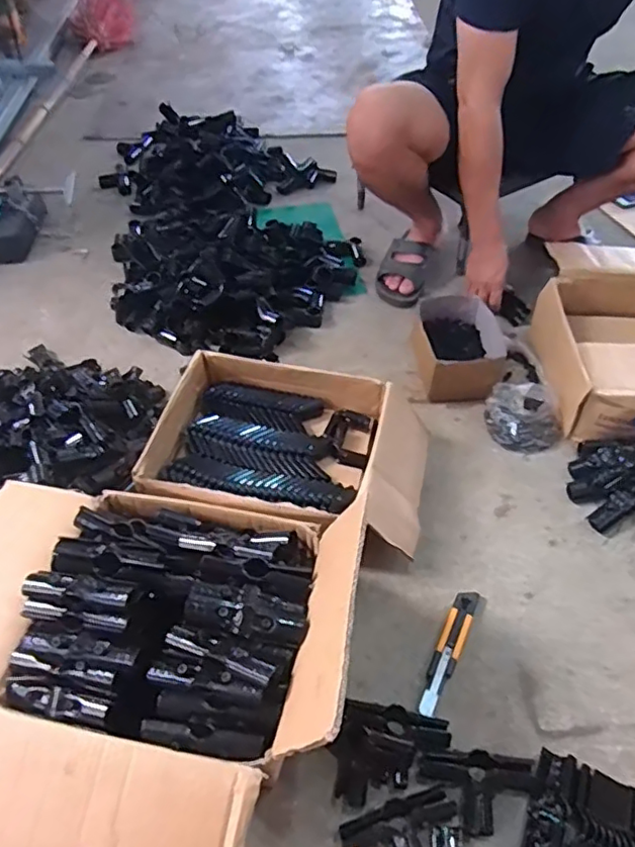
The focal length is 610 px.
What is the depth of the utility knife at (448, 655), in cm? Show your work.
Edges: (470, 592), (423, 716)
Physical size across the view ≈ 18.0 cm
Size in the image = √((470 - 423)² + (716 - 592)²) = 133 px
Distance from the camera = focal length × physical size / size in the image = 610 × 18.0 / 133 = 82.6 cm
